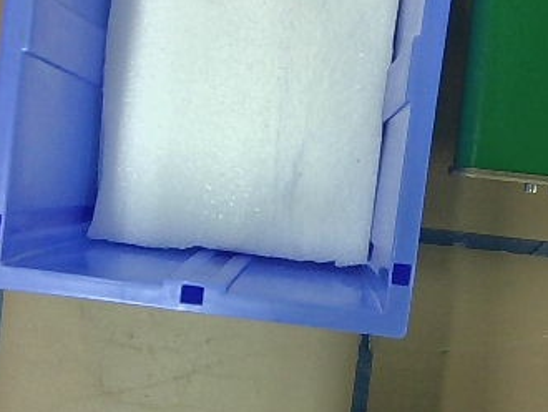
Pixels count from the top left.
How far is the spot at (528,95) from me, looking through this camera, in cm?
approx. 41.1 cm
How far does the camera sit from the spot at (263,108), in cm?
approx. 45.8 cm
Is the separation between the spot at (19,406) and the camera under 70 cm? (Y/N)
Y
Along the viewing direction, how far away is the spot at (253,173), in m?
approx. 0.460 m
